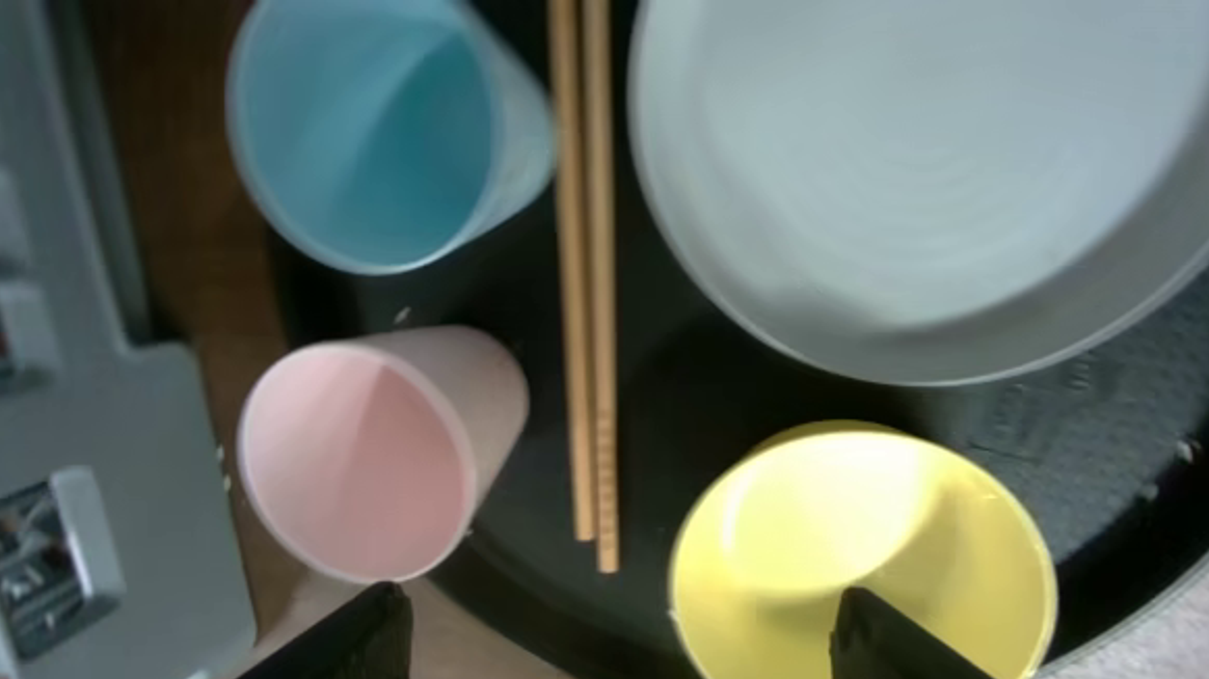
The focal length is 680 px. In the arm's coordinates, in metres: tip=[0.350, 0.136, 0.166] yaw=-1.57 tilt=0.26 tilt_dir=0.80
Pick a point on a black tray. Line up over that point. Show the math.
Black tray: pixel (1133, 439)
Going straight down, the gripper lands at: (702, 354)
Offset right in the picture ≈ 0.152 m
Offset up in the picture ≈ -0.022 m
Picture right, in the arm's axes = (cos(yaw), sin(yaw)) = (cos(-1.57), sin(-1.57)) = (0.001, -1.000)
Picture up, in the arm's axes = (-sin(yaw), cos(yaw)) = (1.000, 0.001)
Move = offset right × picture right + offset up × picture up = 0.152 × (0.001, -1.000) + (-0.022) × (1.000, 0.001) = (-0.022, -0.152) m
New position = tip + move = (0.350, 0.136) + (-0.022, -0.152) = (0.328, -0.016) m
Length of the move = √((-0.022)² + (-0.152)²) = 0.154 m
Lined up to begin with (within 0.02 m)? 0.154 ≥ 0.02, so no
